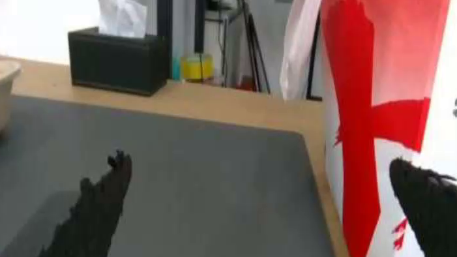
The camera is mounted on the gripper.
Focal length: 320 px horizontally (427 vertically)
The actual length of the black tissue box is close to 23.4 cm.
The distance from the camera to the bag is 22.8 cm.
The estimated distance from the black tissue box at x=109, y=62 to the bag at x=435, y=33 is 68.4 cm.
